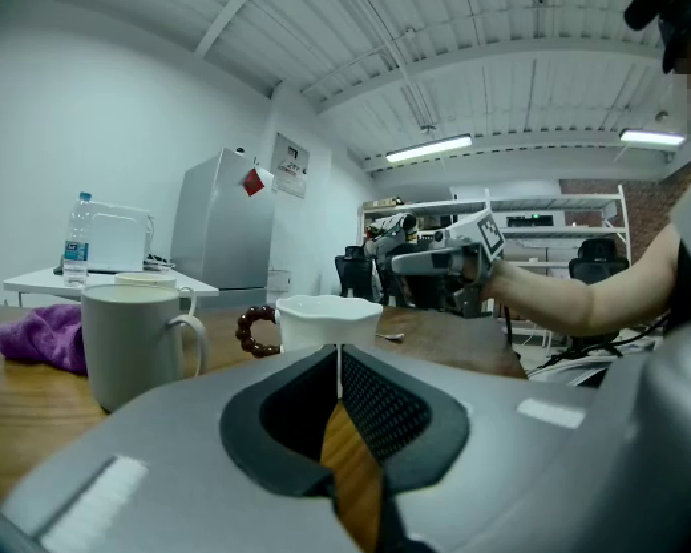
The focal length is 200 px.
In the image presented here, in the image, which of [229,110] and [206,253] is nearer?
[206,253]

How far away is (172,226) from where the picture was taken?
1.25 m

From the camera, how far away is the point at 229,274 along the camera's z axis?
111.5cm

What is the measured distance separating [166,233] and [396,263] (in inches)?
69.70

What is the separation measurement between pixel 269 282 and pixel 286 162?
1231 millimetres

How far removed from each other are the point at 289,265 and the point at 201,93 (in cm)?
190.5

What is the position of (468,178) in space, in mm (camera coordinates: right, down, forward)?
(2007, -1549, 2701)

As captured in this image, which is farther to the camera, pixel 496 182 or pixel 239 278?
pixel 496 182

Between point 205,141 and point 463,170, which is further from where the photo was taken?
point 463,170

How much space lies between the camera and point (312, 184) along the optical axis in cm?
217.9

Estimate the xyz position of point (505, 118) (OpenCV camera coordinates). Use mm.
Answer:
(2301, -2179, 1855)

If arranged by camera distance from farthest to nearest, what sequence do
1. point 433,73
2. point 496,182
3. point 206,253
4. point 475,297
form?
point 496,182, point 433,73, point 206,253, point 475,297

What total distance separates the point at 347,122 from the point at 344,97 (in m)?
0.51

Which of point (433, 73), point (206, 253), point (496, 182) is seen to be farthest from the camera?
point (496, 182)

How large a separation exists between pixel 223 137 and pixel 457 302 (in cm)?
220.0

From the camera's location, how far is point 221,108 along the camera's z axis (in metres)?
1.35

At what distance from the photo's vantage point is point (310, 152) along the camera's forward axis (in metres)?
2.09

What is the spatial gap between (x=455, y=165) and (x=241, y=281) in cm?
350.7

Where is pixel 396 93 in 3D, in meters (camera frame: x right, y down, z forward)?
(0.626, -2.216, 1.819)

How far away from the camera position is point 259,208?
4.192 ft

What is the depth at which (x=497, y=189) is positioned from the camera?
8.160 feet

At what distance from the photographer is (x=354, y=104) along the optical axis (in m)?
1.90

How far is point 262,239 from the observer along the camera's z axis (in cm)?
133.2
